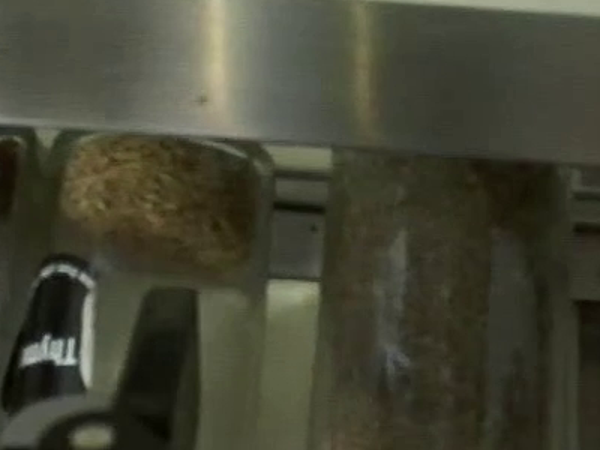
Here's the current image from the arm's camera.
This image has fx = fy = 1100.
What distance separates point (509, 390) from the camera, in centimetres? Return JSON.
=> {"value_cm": 17.1}
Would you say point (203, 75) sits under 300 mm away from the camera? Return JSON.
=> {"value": true}
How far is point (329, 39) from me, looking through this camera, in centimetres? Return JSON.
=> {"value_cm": 16.8}
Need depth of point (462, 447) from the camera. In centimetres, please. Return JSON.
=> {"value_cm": 16.8}
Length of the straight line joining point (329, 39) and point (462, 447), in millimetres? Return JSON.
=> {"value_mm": 65}
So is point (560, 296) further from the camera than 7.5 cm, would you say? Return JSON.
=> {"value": true}
